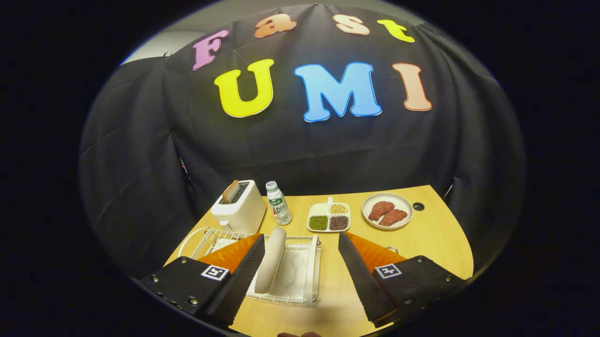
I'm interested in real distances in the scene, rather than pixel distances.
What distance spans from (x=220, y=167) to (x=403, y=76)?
3.520ft

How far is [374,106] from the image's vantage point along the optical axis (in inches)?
21.74

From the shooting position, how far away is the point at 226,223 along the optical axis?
0.420m

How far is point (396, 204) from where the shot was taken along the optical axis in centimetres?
53.7

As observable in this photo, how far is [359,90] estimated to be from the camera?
20.66 inches

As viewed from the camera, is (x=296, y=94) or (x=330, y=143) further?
(x=330, y=143)

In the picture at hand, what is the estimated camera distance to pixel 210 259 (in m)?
0.081

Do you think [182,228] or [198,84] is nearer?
[198,84]

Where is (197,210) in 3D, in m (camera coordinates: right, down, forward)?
(-0.748, 0.287, 0.855)

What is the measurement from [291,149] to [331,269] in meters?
0.567

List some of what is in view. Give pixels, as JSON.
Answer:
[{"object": "dish rack", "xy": [307, 271]}, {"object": "plate", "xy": [271, 264]}]

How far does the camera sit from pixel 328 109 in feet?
1.910

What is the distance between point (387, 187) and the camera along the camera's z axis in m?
0.735

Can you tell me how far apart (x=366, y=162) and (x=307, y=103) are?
1.328 feet

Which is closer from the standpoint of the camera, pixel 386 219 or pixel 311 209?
pixel 386 219

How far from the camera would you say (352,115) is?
1.923ft

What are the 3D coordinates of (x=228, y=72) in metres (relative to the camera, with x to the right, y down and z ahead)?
(-0.356, -0.546, 0.491)

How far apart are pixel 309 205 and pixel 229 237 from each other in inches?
14.47
